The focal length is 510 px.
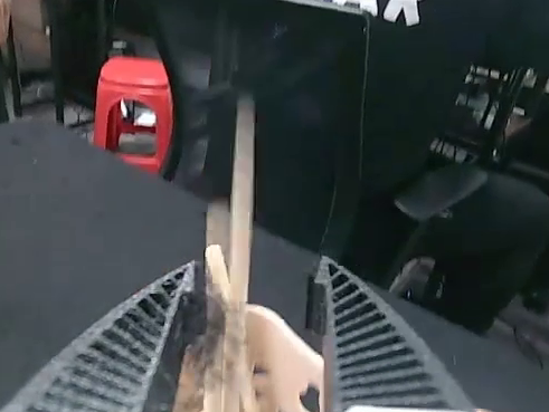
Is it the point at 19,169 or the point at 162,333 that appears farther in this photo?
the point at 19,169

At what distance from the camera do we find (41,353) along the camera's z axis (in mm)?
344

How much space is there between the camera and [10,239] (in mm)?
431

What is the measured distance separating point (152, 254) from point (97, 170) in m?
0.149

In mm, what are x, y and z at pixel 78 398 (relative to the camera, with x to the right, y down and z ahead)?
(-32, 31, 82)

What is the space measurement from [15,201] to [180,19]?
1.150ft

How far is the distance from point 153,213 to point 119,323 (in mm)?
395

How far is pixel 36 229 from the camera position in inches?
17.53

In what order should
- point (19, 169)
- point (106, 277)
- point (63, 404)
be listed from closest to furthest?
point (63, 404), point (106, 277), point (19, 169)

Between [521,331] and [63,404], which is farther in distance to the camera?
[521,331]

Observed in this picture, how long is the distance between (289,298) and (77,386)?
34.2 cm

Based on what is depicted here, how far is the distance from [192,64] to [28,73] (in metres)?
1.769

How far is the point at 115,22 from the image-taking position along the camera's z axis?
81.21 inches

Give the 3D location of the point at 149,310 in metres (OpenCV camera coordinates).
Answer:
(-0.026, 0.022, 0.105)

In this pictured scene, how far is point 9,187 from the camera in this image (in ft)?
1.608

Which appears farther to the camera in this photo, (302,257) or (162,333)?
(302,257)

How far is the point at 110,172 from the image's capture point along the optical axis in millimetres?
533

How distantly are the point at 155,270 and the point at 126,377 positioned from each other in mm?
343

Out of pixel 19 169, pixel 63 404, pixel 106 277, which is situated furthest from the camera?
pixel 19 169

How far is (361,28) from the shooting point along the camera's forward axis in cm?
52.1

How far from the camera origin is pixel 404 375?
0.089 metres

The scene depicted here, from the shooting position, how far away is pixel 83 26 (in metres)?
1.985

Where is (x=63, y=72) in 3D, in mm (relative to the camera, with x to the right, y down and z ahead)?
(-879, -558, 2050)
